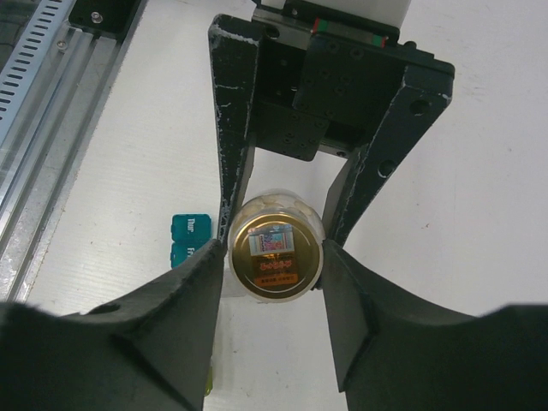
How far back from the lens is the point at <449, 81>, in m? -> 0.130 m.
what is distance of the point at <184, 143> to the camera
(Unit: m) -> 0.392 m.
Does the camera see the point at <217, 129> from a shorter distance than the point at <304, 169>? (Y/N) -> Y.
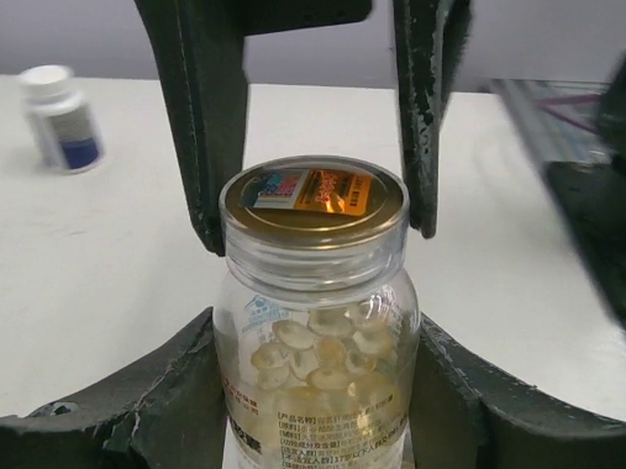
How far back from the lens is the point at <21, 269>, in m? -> 0.373 m.
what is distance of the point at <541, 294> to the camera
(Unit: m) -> 0.362 m.
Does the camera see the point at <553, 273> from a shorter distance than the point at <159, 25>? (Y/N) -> N.
